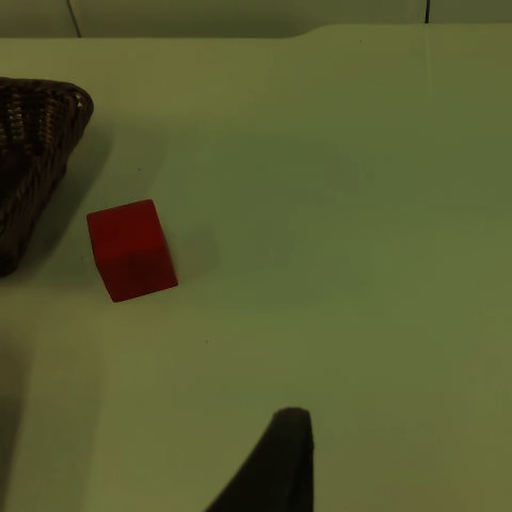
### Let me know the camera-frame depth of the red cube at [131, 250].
About 455 mm.

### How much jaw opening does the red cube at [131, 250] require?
About 50 mm.

